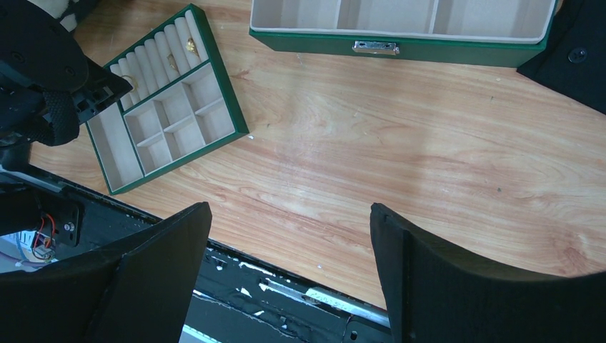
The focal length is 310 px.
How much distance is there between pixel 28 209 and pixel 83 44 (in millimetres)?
260

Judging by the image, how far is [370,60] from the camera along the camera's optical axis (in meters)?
0.30

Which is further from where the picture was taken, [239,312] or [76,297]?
[239,312]

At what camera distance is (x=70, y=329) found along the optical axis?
62 millimetres

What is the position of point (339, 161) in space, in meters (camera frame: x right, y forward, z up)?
(0.041, 0.320, 0.008)

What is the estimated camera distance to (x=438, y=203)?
0.29 metres

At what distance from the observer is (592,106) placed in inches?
9.56

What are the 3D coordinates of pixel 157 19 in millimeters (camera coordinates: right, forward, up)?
(-178, 381, 188)

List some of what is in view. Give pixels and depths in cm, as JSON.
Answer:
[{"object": "bare wooden table", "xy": [429, 164], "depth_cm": 29.1}]

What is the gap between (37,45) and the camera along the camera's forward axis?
0.17 metres

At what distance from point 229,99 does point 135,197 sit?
0.21m

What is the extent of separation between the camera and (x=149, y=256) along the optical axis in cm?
9.1

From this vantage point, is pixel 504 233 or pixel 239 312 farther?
pixel 239 312

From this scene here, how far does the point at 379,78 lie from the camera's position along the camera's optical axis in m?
0.30

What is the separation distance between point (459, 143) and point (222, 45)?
274mm

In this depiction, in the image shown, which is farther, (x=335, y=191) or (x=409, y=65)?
(x=335, y=191)

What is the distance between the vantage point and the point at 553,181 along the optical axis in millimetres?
258

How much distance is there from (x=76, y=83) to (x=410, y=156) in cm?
26.9
